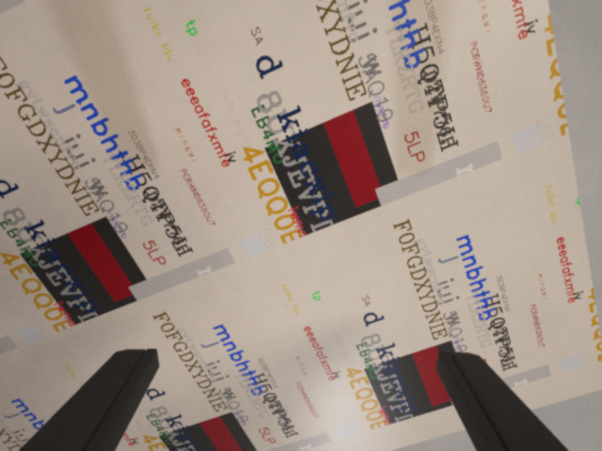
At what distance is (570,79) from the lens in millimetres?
92

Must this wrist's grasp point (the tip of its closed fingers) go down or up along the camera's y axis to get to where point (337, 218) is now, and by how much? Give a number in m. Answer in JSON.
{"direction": "up", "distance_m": 0.033}

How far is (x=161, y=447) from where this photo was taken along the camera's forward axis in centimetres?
13.7

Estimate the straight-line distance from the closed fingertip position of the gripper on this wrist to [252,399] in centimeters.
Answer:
5.8

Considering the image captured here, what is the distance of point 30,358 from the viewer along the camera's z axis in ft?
0.401

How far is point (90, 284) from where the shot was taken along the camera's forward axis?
112 mm

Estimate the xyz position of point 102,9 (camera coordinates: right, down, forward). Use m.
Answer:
(-0.048, -0.052, 0.086)

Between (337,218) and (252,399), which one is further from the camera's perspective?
(252,399)

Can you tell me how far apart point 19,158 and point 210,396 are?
0.316ft

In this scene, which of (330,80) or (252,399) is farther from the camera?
(252,399)

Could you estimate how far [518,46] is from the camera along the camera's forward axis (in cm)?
8.9

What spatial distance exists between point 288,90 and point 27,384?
5.31 inches

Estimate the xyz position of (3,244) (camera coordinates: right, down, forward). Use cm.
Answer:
(-9.0, 0.6, 10.7)

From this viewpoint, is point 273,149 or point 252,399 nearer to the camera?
point 273,149

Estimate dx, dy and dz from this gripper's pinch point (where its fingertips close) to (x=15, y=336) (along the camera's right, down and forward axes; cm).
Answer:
(-9.5, 0.6, 3.6)

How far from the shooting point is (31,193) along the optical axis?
0.334 ft

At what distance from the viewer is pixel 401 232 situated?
0.348 ft

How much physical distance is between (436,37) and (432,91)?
1.3 cm

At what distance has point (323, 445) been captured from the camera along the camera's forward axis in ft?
0.447

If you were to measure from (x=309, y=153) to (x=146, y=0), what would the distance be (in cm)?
5.4

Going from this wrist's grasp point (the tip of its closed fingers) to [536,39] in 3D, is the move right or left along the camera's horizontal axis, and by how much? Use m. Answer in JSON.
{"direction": "right", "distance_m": 0.059}

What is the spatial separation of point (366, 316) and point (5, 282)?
115 millimetres

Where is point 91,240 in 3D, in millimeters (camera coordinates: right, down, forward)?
(-63, 4, 107)

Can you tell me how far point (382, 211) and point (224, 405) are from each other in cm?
9.0

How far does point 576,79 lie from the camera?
0.301ft
